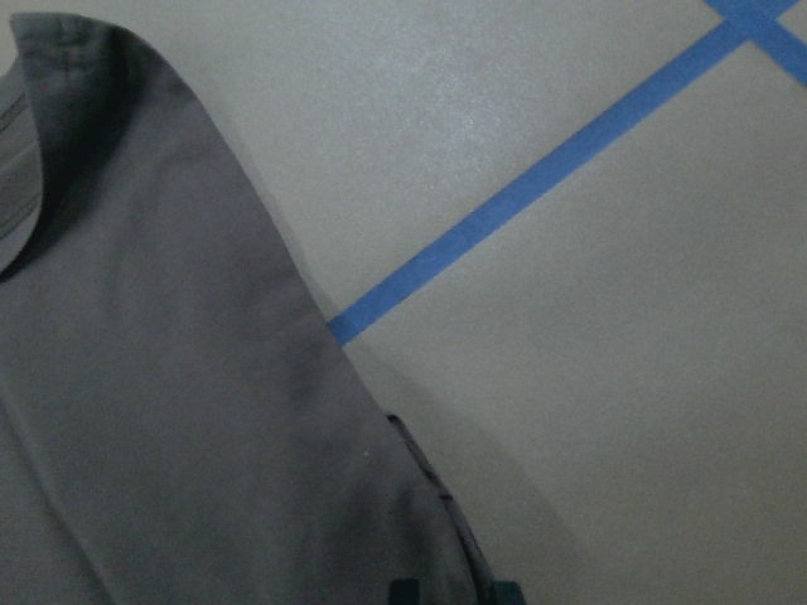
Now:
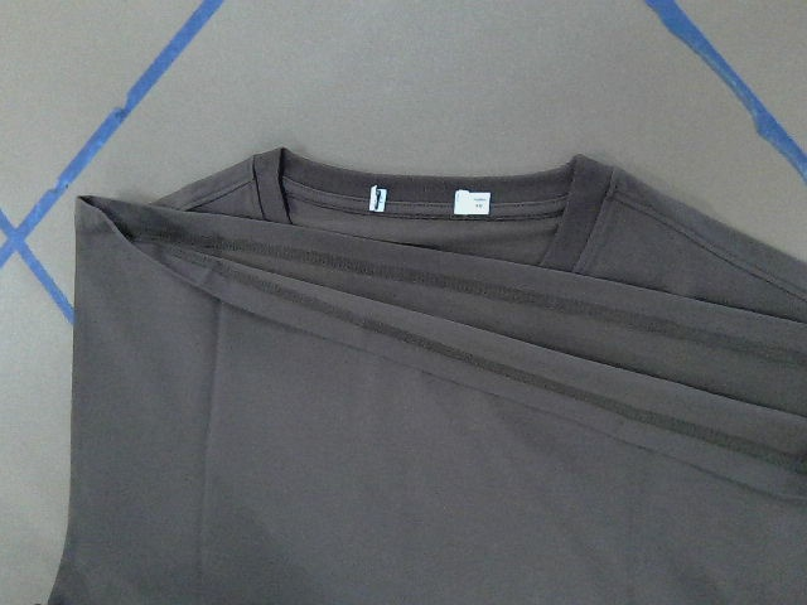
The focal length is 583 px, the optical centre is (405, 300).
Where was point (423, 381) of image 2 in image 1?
out of view
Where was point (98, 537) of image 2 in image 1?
out of view
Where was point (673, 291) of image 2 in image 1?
out of view
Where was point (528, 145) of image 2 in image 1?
out of view
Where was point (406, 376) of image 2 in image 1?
out of view
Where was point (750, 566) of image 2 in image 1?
out of view
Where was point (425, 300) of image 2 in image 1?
out of view
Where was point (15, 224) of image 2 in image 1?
out of view
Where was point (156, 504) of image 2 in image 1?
out of view
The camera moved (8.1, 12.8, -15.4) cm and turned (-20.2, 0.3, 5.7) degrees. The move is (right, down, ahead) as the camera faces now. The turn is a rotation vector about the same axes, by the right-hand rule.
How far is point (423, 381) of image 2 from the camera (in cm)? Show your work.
Same point in image 1: out of view, so can't triangulate
Estimated depth ≈ 34.2 cm
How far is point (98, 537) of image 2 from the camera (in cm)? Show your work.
Same point in image 1: out of view, so can't triangulate
Estimated depth ≈ 42.5 cm
